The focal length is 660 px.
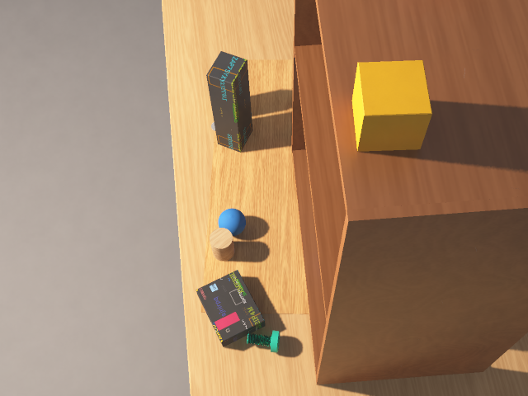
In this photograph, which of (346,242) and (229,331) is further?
(229,331)

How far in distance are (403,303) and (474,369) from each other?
1.126ft

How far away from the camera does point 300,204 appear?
1.045 metres

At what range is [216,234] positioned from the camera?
3.219ft

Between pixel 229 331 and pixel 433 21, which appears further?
pixel 229 331

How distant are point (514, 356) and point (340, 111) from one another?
1.957 ft

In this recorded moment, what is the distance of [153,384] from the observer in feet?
5.406

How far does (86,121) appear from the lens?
6.647 feet

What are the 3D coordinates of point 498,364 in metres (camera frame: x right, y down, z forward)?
(0.330, 0.234, 0.929)

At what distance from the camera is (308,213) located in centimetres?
103.7

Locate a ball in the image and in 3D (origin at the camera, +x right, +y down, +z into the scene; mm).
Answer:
(233,221), at (-47, 35, 998)

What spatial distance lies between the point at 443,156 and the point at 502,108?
6.5 centimetres

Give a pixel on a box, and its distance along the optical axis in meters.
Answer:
(230, 101), 0.980 meters

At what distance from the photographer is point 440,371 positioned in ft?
2.963

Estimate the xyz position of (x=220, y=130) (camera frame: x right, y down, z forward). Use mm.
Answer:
(-70, -109, 1068)

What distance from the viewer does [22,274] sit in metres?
1.796

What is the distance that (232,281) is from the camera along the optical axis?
3.176 feet

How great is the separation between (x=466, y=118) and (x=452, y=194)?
0.067 metres
